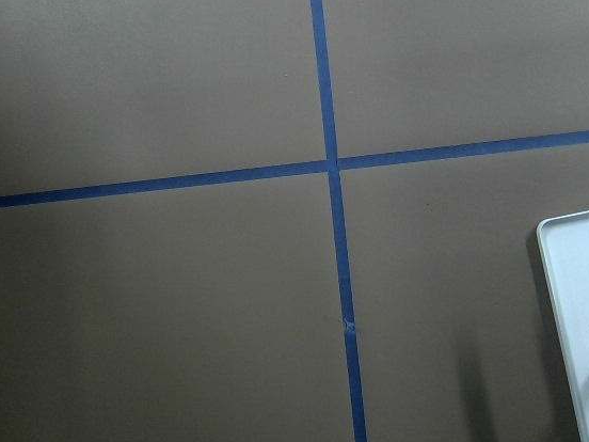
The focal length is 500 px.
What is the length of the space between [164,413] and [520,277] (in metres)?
0.318

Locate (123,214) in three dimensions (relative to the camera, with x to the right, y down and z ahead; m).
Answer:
(-0.149, -0.006, 0.437)

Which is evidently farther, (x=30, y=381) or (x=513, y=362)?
(x=30, y=381)

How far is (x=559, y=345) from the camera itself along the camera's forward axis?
0.387 meters

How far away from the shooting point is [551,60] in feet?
1.260

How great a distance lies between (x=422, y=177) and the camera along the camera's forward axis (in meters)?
0.400

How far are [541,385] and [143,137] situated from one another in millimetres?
387

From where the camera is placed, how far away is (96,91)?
439mm

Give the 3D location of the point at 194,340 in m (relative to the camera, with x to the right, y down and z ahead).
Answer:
(-0.085, 0.102, 0.429)

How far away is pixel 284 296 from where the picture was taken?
418 mm

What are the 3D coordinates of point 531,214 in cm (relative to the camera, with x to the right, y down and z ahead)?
(18.8, -0.5, 38.8)

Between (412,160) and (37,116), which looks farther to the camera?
(37,116)

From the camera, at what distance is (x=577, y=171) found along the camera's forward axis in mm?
383

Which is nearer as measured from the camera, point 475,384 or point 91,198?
point 475,384

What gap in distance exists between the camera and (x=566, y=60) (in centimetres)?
38.3

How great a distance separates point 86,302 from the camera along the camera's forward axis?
44.2cm

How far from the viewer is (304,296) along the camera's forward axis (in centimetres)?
41.5

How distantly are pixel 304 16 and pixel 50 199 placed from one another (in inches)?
10.76

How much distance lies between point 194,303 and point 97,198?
12.7 cm

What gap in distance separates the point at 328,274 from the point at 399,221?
0.073m

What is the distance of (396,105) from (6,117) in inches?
13.61
